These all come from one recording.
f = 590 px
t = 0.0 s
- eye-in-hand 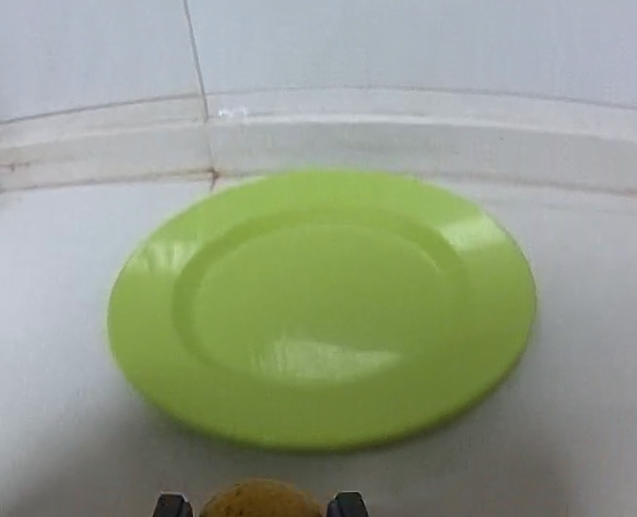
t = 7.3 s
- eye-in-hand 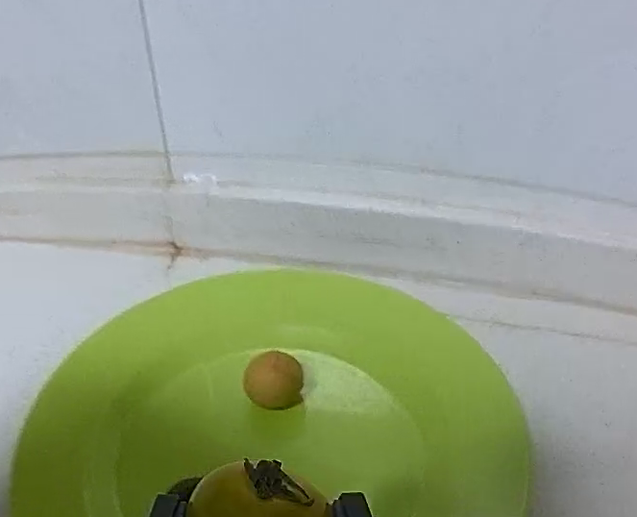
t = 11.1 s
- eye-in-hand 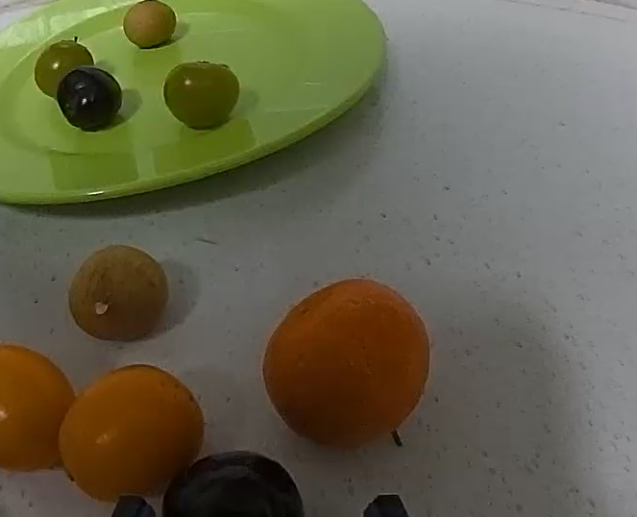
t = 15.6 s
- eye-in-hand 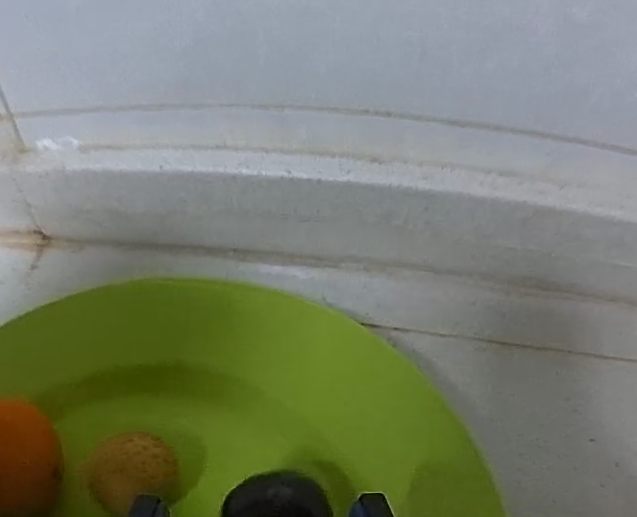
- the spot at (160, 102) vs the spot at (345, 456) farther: spot at (160, 102)
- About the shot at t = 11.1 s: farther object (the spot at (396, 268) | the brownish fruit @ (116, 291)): spot at (396, 268)
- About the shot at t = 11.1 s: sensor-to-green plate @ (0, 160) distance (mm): 215
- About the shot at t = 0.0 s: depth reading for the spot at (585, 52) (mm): 362
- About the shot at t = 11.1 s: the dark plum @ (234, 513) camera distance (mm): 111
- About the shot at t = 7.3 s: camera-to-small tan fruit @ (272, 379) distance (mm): 255
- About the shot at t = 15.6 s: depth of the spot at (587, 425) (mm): 188
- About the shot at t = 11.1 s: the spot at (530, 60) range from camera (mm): 289
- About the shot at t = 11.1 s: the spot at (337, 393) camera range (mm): 125
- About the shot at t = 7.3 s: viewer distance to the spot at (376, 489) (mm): 228
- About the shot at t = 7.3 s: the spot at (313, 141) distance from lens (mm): 331
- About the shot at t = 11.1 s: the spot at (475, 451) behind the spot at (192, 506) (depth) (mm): 33
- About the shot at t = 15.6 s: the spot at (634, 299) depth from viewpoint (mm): 221
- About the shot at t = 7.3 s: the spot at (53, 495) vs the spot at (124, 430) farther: spot at (124, 430)
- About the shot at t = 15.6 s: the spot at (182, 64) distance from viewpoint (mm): 205
